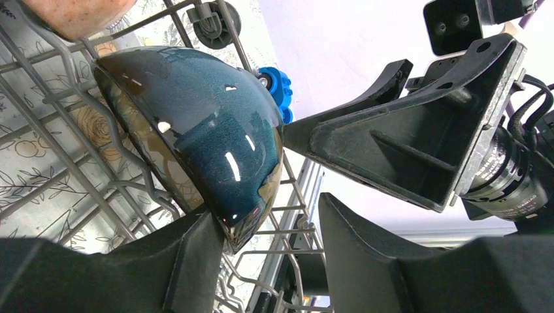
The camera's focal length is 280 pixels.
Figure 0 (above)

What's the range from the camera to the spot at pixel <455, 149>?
15.5 cm
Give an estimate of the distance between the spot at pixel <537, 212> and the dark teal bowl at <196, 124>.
25.7 cm
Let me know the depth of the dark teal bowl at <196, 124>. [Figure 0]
10.9 cm
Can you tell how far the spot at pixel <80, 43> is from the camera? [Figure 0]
17.8 cm
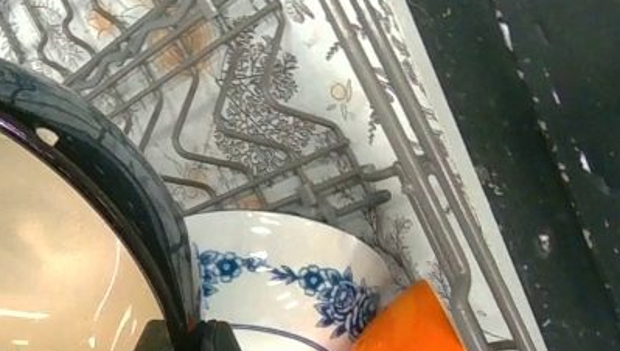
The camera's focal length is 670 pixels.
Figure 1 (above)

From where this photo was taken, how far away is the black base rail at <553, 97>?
28.0 cm
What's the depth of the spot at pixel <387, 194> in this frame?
32.4 cm
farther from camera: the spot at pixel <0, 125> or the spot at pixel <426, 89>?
The spot at pixel <426, 89>
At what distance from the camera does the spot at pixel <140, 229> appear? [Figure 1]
11.6 cm
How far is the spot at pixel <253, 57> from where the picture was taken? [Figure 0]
41.9 cm
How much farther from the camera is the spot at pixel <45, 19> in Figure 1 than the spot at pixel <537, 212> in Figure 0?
17.3 cm
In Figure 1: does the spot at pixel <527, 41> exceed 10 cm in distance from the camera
Yes
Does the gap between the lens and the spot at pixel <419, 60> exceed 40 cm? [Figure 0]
Yes
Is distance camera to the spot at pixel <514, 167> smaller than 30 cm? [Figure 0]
Yes
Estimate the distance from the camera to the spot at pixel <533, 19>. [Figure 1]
27.4 cm
